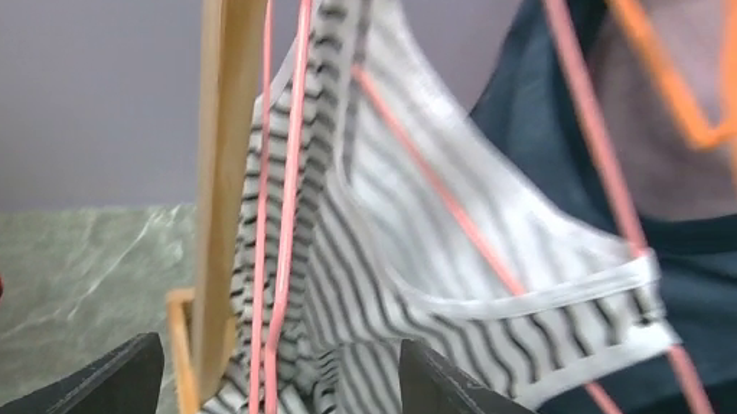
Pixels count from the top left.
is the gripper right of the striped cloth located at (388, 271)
No
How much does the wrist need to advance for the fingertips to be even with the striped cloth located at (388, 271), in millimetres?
146 millimetres
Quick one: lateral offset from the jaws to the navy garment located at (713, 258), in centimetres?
19.2 centimetres to the right
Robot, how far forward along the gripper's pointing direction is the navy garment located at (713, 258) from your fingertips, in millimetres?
91 millimetres
